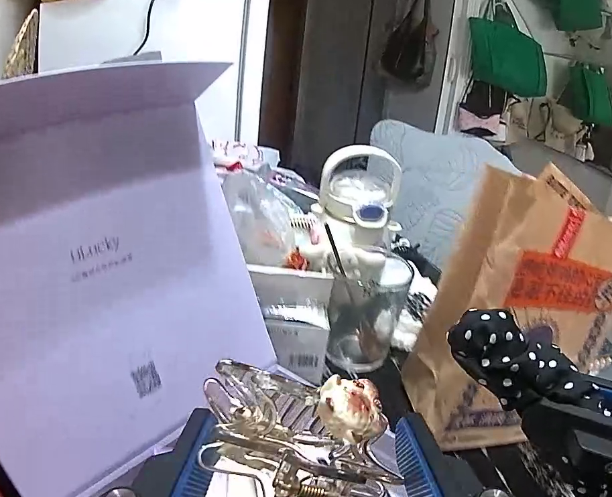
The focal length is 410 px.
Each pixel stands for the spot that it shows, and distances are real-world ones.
A straight line from the spot at (36,376) to the spot at (278,317) would be 220 millimetres long.
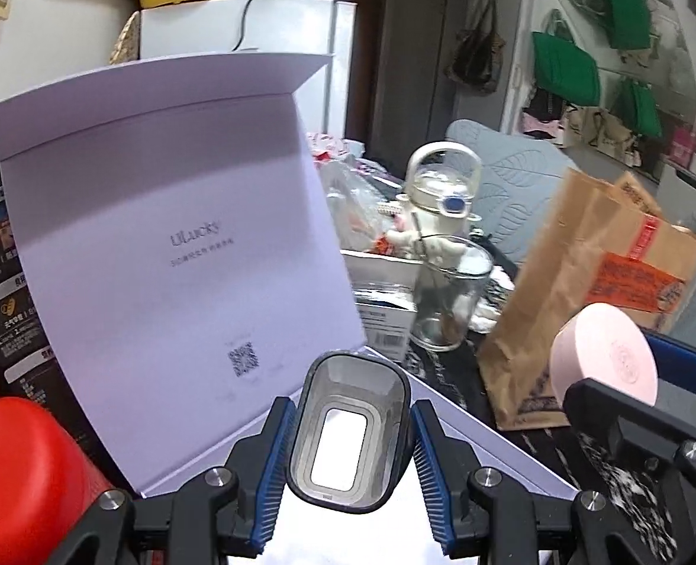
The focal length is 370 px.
A straight line from the spot at (222,499) to the spot at (432,81) would be 3225 millimetres long.
